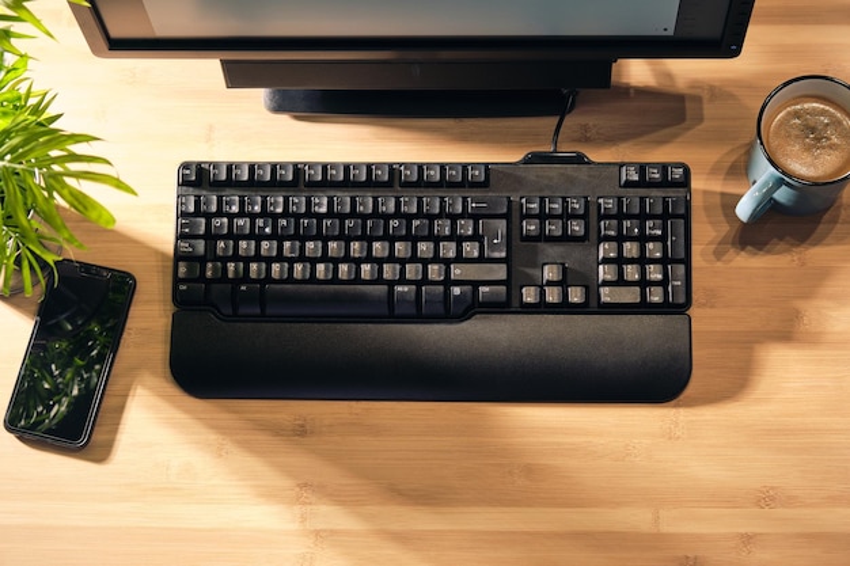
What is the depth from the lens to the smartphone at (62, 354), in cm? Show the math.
Edges: (99, 264), (44, 443)
Physical size across the line of sight ≈ 16.7 cm
Size in the image = √((99 - 44)² + (443 - 264)²) = 187 px
Focal length ≈ 880 px
Depth = focal length × physical size / size in the image = 880 × 16.7 / 187 = 78.6 cm
